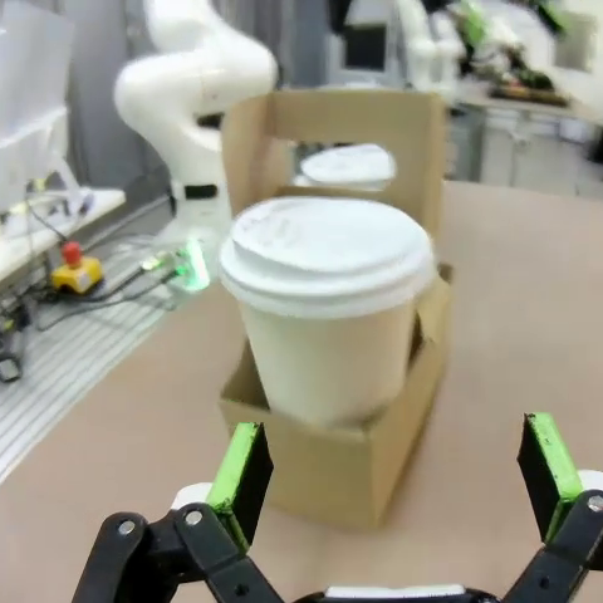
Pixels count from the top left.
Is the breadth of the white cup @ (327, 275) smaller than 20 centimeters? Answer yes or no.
yes
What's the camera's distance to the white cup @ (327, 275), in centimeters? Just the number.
15.6
